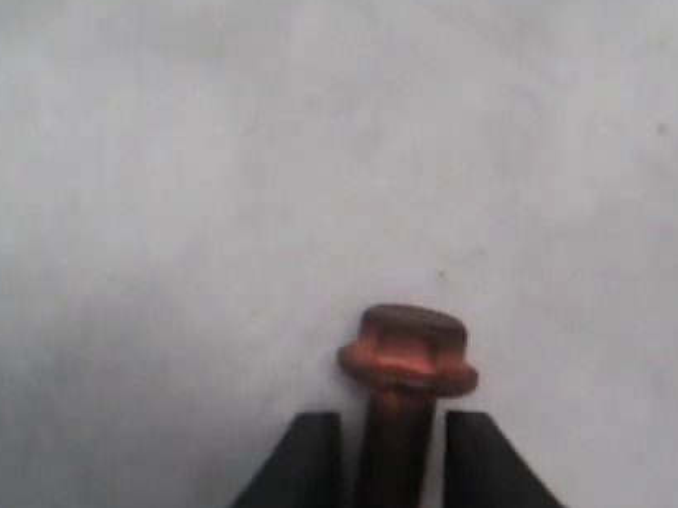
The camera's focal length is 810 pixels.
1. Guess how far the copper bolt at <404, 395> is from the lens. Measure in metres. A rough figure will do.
0.11
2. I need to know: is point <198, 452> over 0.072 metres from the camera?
yes
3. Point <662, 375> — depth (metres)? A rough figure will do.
0.16
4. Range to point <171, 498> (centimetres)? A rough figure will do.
13
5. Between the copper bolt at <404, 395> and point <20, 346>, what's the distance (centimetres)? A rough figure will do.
6
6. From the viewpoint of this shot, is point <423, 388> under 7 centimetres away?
no
